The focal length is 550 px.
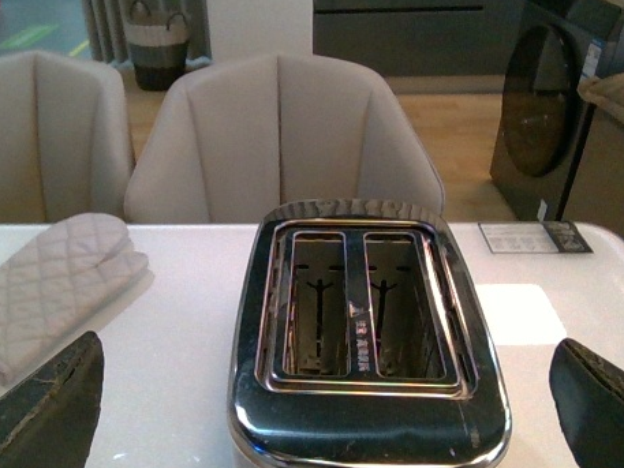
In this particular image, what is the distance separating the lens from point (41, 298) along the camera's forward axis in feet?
1.966

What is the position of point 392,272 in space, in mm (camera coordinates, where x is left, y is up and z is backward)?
(-64, -30, -439)

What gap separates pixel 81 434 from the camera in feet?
0.288

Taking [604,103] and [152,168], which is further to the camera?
[604,103]

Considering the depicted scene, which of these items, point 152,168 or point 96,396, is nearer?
point 96,396

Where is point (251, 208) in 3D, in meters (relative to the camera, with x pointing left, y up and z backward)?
(0.105, 0.045, -0.940)

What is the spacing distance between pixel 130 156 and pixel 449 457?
757mm

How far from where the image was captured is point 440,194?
2.812 feet

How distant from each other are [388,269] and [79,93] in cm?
70.2

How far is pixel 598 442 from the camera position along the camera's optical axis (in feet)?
0.292

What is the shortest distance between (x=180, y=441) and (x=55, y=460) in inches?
17.40

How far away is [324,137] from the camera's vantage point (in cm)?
89.3

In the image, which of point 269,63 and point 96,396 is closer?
point 96,396

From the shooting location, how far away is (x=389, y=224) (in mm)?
429

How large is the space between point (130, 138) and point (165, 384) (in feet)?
1.619

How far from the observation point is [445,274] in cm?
38.4

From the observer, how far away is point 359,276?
0.378 meters
